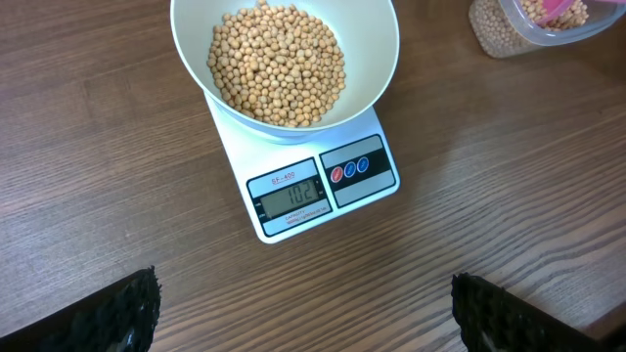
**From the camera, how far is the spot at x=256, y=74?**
26.7 centimetres.

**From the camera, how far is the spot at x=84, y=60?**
29.3 centimetres.

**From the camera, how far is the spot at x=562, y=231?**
37.2 centimetres.

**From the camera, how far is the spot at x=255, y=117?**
26.7 centimetres.

